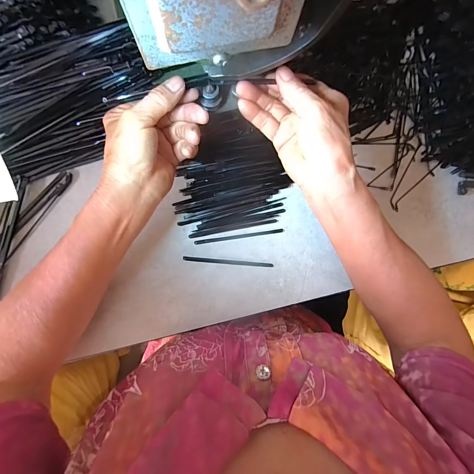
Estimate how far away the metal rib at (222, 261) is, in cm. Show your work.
Opposite edges: (182, 258), (273, 266)
Physical size: about 10.3 cm
Size in the image = sqrt((273 - 182)^2 + (266 - 258)^2) = 91 px
Focal length: about 280 px
Distance = focal length * physical size / size in the image = 280 * 10.3 / 91 = 31.7 cm
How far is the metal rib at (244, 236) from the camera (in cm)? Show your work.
Opposite edges: (194, 243), (284, 230)
Physical size: about 10.4 cm
Size in the image = sqrt((284 - 194)^2 + (243 - 230)^2) = 91 px
Distance = focal length * physical size / size in the image = 280 * 10.4 / 91 = 32.0 cm
